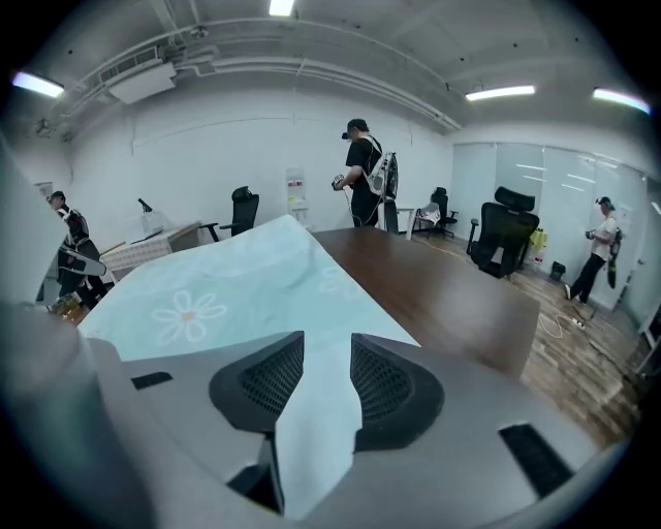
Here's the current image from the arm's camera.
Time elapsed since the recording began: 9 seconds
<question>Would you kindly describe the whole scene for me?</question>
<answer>This is a wide fisheye view of a white-walled room with wooden flooring, seen from above a gripper with two dark jaws. A pale blue floral cloth is partly spread over a brown table in front. Three people wearing caps and backpack-like gear stand around the room, with black office chairs and frosted glass panels behind them.</answer>
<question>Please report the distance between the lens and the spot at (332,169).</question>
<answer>227.1 cm</answer>
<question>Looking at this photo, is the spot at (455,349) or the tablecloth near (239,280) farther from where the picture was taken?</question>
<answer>the tablecloth near (239,280)</answer>
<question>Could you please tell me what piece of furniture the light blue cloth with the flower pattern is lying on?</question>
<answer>On the brown table</answer>
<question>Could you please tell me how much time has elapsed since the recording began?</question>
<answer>9 seconds have elapsed since the recording began.</answer>
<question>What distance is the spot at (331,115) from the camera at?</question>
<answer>193.7 cm</answer>
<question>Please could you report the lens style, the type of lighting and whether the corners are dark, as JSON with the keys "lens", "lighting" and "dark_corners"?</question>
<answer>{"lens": "fisheye", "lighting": "bright ceiling lights", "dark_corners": true}</answer>
